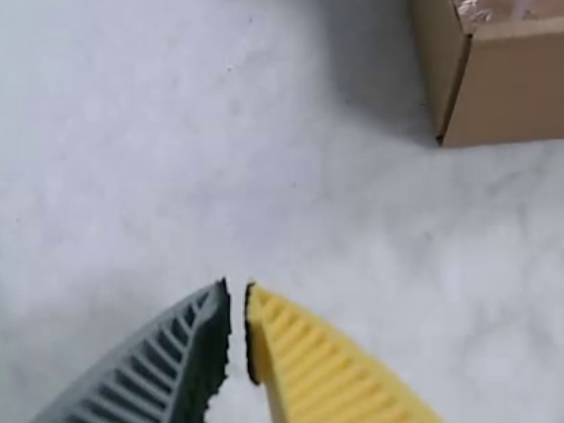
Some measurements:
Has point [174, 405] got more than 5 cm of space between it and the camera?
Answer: Yes
